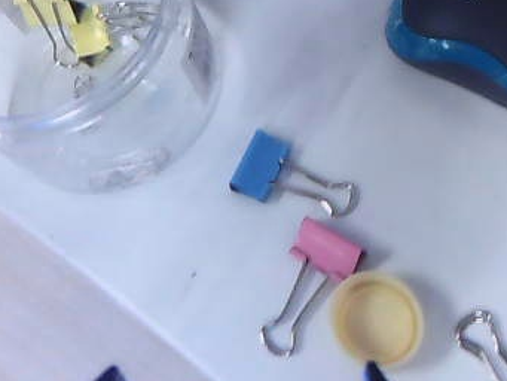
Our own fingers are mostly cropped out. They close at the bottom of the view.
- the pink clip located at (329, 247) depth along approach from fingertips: 12.5 centimetres.
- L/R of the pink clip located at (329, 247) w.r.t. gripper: Right.
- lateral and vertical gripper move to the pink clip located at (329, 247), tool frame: Right 1.3 centimetres, down 9.3 centimetres.
